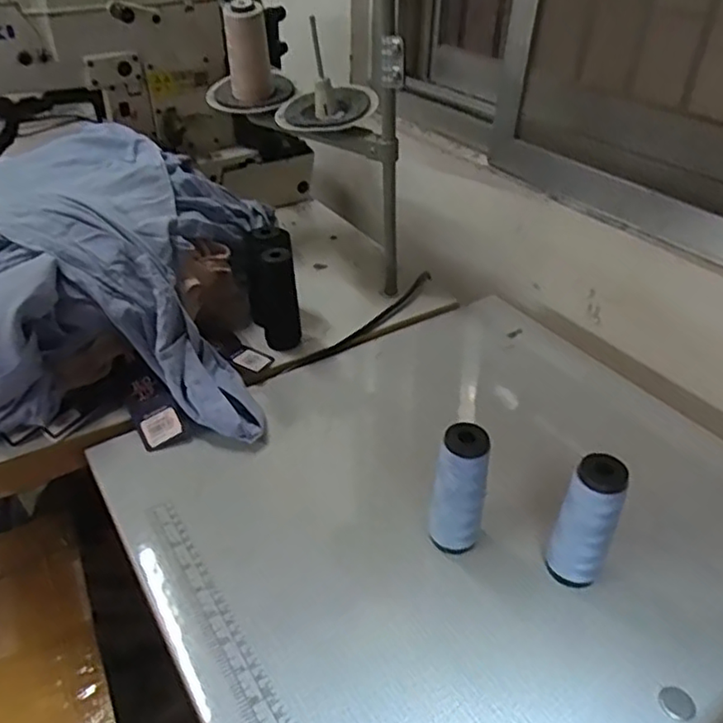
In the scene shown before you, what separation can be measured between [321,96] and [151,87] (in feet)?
1.021

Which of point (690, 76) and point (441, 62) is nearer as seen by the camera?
point (690, 76)

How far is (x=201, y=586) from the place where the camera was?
1.652ft

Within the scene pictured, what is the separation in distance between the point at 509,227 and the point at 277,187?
384mm

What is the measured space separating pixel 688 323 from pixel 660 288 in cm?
5.1

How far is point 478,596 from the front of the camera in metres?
0.505

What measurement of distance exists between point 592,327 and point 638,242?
13.0cm

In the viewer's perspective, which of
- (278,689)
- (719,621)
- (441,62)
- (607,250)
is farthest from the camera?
(441,62)

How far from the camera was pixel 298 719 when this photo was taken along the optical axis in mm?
422

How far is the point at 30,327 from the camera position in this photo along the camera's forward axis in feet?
1.935

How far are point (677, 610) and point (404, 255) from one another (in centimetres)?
74.9

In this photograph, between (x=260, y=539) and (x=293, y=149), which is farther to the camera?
(x=293, y=149)

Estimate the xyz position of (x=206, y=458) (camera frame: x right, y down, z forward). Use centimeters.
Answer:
(-15.0, 9.3, 61.2)

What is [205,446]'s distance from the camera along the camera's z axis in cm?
62.1

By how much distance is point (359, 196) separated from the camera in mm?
1315

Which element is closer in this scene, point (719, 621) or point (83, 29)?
point (719, 621)

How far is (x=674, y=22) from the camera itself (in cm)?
87.9

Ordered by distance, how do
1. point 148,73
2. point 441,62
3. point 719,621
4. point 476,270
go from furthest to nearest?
point 441,62
point 476,270
point 148,73
point 719,621

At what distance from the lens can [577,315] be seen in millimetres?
868

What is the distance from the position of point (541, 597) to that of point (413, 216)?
28.02 inches

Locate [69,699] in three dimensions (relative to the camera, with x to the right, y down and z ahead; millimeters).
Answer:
(-296, 342, 638)

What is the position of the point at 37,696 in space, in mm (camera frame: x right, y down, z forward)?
(-328, 340, 638)

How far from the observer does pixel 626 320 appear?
80.1 centimetres
